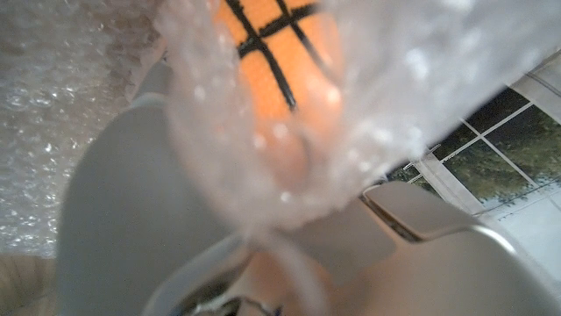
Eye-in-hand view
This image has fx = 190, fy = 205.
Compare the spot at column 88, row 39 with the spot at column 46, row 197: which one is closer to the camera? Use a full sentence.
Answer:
Comparing the spot at column 88, row 39 with the spot at column 46, row 197, the nearer to the camera is the spot at column 88, row 39.
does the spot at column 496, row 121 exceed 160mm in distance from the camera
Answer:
yes
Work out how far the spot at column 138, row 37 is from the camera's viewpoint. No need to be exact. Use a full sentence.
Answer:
The z-distance from the camera to the spot at column 138, row 37 is 135mm.
